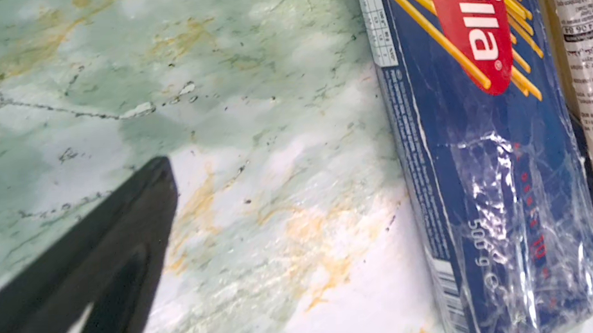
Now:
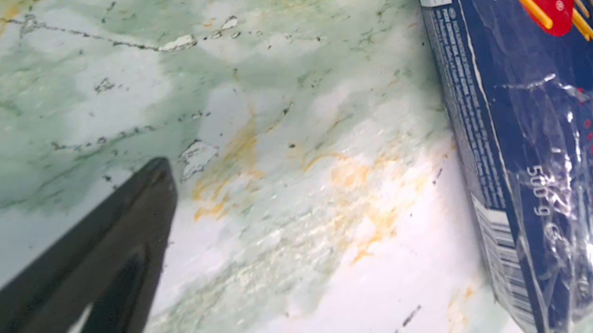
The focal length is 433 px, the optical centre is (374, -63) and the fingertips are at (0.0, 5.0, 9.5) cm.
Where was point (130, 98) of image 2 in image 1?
[92, 165]
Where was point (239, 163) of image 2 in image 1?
[197, 221]
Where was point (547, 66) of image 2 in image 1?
[486, 124]
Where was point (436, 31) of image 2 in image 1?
[386, 89]
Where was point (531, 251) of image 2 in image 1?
[473, 300]
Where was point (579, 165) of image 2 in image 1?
[516, 217]
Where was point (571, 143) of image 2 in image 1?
[508, 196]
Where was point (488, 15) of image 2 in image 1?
[431, 78]
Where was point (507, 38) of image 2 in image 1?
[448, 99]
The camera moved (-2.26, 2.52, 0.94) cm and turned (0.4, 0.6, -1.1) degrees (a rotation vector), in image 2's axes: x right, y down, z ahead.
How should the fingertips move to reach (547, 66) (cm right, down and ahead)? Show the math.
Same point in image 1: (486, 124)
Lens distortion: small
Corrected for the turn = (486, 124) rotated by (-0.4, -0.6, 1.1) degrees = (478, 129)
Disparity in x = 478 - 547 = -69 px
Pixels from centre = 478 - 374 = 104 px
Depth = (focal length * move right - pixels from centre * move ahead) / disparity = (433 * (-2.26) - 104 * 0.94) / (-69) = (-978.58 - 97.76) / (-69) = -1076.34 / (-69) = 15.6 cm
Right of the camera ≈ 6.3 cm
Down from the camera ≈ 4.4 cm
From the fingertips = (right, down, depth) - fingertips = (6.3, 4.4, 15.6) - (0.0, 5.0, 9.5) = (6.3, -0.6, 6.1) cm
Between the fingers? no
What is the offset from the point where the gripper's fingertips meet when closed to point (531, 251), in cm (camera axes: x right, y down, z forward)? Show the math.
Same point in image 1: (473, 300)
Lens distortion: small
Corrected for the turn = (473, 300) rotated by (-0.4, -0.6, 1.1) degrees = (462, 306)
Disparity in x = 462 - 531 = -69 px
Pixels from centre = 462 - 374 = 88 px
Depth = (focal length * move right - pixels from centre * move ahead) / disparity = (433 * (-2.26) - 88 * 0.94) / (-69) = (-978.58 - 82.72) / (-69) = -1061.3 / (-69) = 15.4 cm
Right of the camera ≈ 5.6 cm
Down from the camera ≈ 10.5 cm
From the fingertips = (right, down, depth) - fingertips = (5.6, 10.5, 15.4) - (0.0, 5.0, 9.5) = (5.6, 5.5, 5.9) cm
Between the fingers? no
